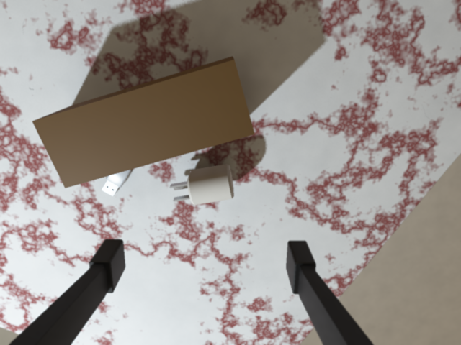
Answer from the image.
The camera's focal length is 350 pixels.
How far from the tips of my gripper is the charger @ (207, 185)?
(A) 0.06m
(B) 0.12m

(B)

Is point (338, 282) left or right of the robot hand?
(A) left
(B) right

(B)

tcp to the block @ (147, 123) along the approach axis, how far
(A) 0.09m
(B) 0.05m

(A)

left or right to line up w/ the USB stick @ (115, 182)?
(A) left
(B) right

(A)

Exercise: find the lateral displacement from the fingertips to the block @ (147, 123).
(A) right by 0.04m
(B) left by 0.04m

(B)

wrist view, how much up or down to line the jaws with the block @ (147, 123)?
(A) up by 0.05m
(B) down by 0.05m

(A)

